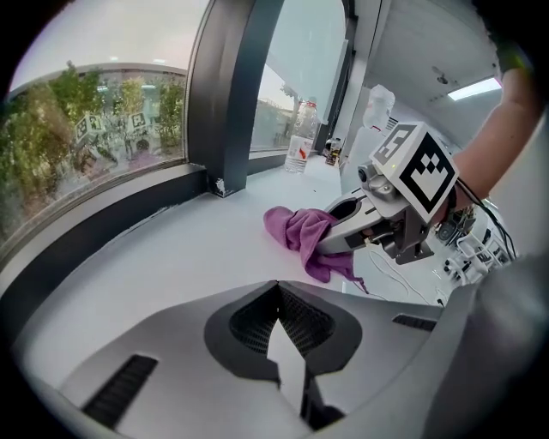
Report the point-to-point distance between point (246, 267) and point (323, 191). Give it in mm. Number only. 371
Report the point-to-point distance between point (190, 289) and point (353, 246). Give it in mm. Number only. 183
Report the point-to-point distance between point (349, 266) and point (304, 336). Give it in mm. Number only. 115
Estimate depth: point (349, 266). Give it in mm. Number only. 150
How far back from the lens is point (353, 246)? Give it in mm. Number only. 132
Looking at this photo, what's the depth of point (246, 267)? Give it in mm. Number only. 150
Give me the range from the camera to point (323, 191). Give it in mm. Number only. 423
